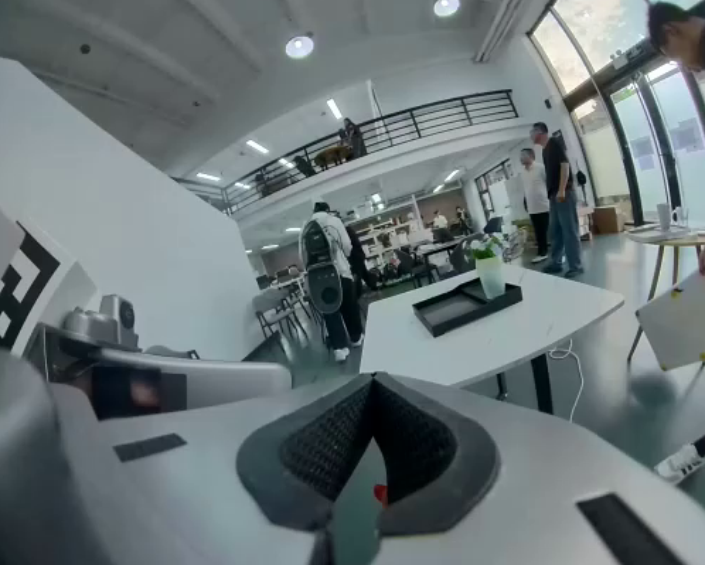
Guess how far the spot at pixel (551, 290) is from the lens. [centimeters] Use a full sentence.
The range from the camera to the spot at pixel (551, 290) is 48.5 cm.

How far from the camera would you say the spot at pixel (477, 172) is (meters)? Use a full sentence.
The estimated depth of the spot at pixel (477, 172) from the camera is 4.661 m.

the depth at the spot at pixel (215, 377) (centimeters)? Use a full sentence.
The spot at pixel (215, 377) appears at a camera distance of 9.7 cm.

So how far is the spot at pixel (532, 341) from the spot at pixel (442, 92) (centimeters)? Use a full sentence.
The vector from the spot at pixel (532, 341) to the spot at pixel (442, 92) has a length of 554.0 cm.

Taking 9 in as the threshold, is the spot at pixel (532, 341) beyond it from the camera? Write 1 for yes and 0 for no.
1

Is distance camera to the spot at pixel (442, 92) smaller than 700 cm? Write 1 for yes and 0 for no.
1

